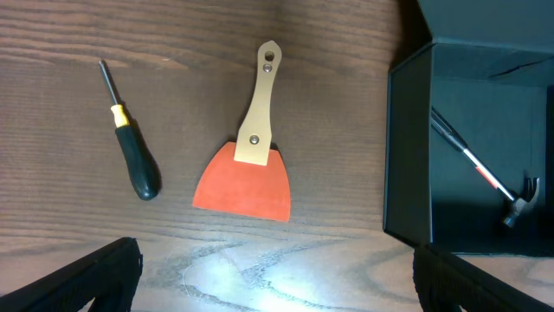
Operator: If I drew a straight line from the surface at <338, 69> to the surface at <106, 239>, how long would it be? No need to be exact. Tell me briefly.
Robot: Looks like 301 mm.
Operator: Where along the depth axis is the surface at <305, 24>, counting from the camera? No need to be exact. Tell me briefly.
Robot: I'd estimate 309 mm.
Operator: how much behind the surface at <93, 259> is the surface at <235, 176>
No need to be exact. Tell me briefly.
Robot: Approximately 208 mm.
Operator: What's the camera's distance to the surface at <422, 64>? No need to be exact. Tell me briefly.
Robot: 250 mm, roughly.
